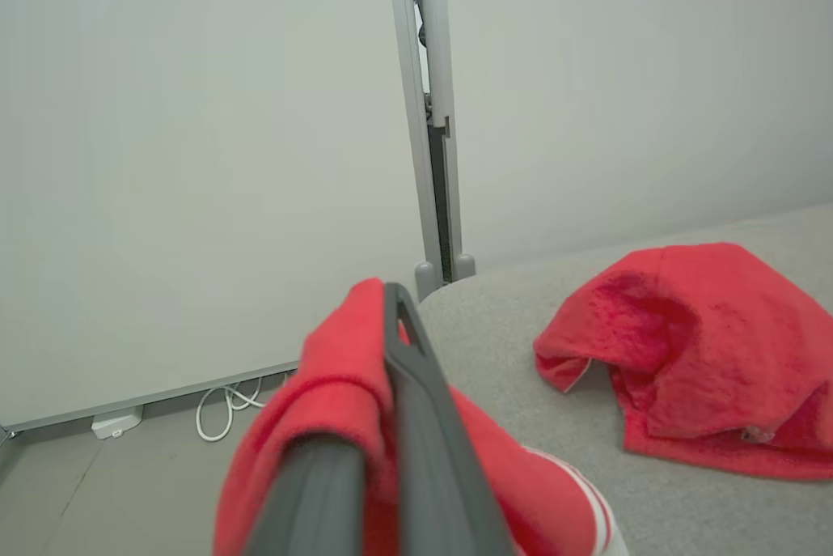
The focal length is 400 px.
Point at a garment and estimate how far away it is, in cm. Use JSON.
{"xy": [756, 396], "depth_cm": 20.6}
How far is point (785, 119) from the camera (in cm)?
72.1
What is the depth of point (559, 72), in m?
0.63
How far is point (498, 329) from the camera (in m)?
0.39
